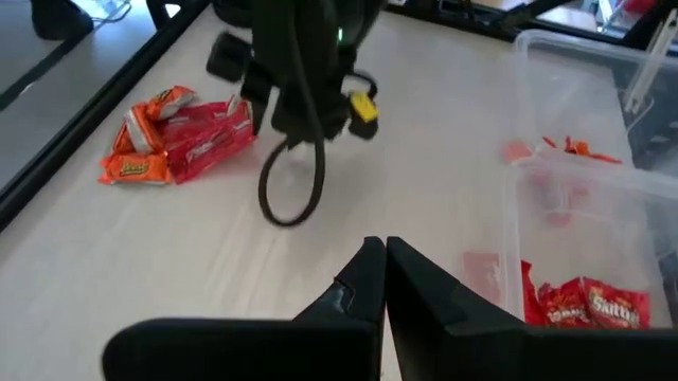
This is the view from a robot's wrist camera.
After a vertical flip (top swapped with bottom), which half of the image would the orange packet @ <128, 167> be in, right or left?
Answer: left
Imagine showing someone this image flipped left-to-right; which object would they see farther right, the red packet @ <618, 306> or the orange packet @ <128, 167>?
Answer: the orange packet
The red packet @ <618, 306> never gets reached by a sideways scan starting at the image centre if the scan goes which way, left or right?
Answer: left
